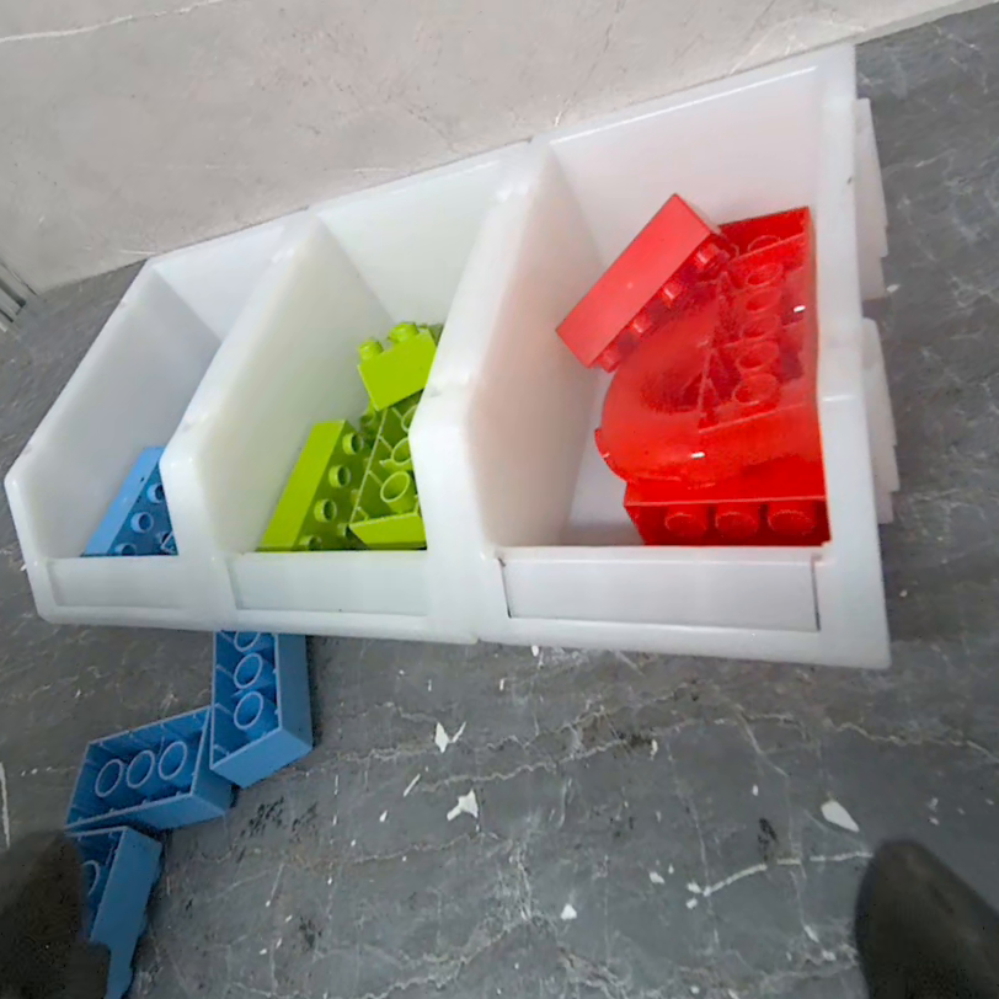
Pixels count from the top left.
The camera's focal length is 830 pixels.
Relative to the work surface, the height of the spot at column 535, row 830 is 0.0 centimetres.
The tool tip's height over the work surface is 15.2 centimetres.
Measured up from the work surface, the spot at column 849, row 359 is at 7.8 centimetres.
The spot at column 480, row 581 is 4.6 centimetres above the work surface.
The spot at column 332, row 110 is 4.2 centimetres above the work surface.
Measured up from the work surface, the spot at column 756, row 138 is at 6.1 centimetres.
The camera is 24.2 centimetres above the work surface.
